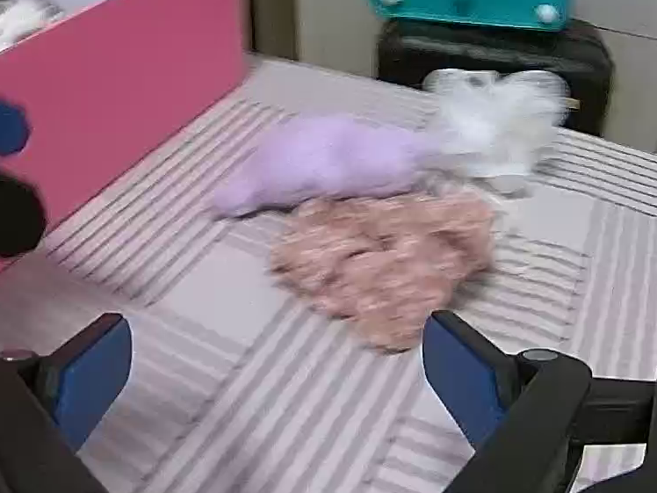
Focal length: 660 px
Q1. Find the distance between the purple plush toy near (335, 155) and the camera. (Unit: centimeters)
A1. 33.5

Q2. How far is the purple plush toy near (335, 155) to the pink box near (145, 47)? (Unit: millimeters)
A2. 134

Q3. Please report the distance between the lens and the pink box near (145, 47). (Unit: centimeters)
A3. 38.0

